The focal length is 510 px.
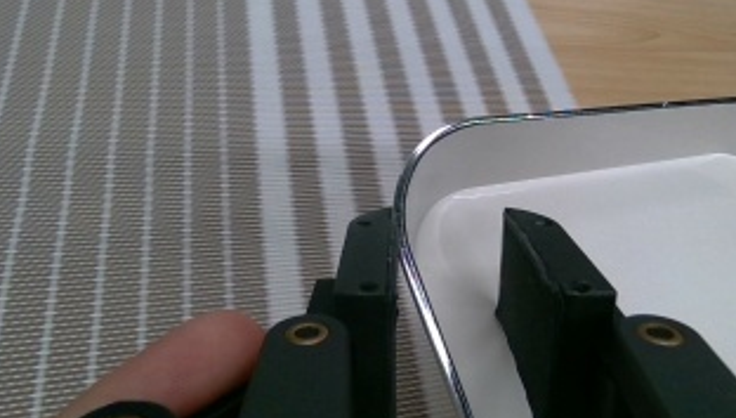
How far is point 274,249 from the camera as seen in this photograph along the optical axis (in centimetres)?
17.8

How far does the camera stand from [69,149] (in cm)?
18.8

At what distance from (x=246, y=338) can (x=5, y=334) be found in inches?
4.58

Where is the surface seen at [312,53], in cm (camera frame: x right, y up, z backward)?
(-2.4, 6.9, -23.2)

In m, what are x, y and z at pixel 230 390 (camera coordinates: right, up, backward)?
(-0.019, -0.025, -0.072)

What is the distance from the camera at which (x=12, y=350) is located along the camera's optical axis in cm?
15.0

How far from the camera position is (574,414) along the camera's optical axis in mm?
70

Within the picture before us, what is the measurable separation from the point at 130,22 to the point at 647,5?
0.283 meters

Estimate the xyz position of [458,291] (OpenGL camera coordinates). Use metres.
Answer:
(0.020, -0.018, -0.113)

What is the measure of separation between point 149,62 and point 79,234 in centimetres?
8.0

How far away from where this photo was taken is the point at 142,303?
162 mm

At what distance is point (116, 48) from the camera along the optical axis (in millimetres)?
216

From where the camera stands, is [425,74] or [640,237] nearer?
[640,237]

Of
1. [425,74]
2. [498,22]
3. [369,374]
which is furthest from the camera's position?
[498,22]

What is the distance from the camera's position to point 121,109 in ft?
0.657

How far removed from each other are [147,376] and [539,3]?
0.928 feet

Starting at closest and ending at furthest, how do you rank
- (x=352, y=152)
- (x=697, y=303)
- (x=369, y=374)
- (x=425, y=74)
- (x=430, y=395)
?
1. (x=369, y=374)
2. (x=697, y=303)
3. (x=430, y=395)
4. (x=352, y=152)
5. (x=425, y=74)

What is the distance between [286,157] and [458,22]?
0.406 feet

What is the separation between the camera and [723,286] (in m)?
0.141

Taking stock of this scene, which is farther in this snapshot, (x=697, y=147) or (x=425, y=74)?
(x=425, y=74)

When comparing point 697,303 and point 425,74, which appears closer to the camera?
point 697,303

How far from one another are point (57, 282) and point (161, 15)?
0.413 ft

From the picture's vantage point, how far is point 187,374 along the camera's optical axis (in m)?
0.070
